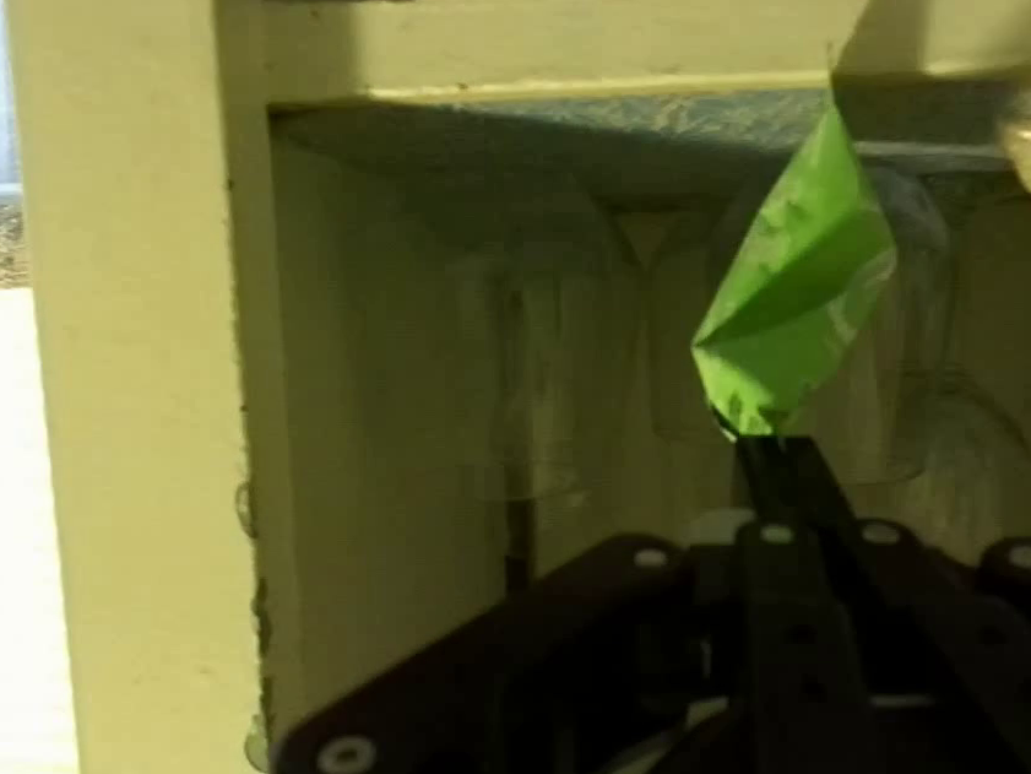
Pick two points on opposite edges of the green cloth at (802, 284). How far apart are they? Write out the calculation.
Real span ≈ 5.4 cm
Endpoints: (727, 433), (862, 167)
Apparent span = sqrt((862 - 727)^2 + (433 - 167)^2) = 298 px
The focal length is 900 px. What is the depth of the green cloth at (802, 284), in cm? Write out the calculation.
Distance = focal length * real span / apparent span = 900 * 5.4 / 298 = 16.3 cm
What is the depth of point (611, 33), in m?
0.194
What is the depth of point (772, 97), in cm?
20.3
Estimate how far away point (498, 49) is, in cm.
19.7
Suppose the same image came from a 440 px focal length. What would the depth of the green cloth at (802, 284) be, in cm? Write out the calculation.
Distance = focal length * real span / apparent span = 440 * 5.4 / 298 = 8.0 cm
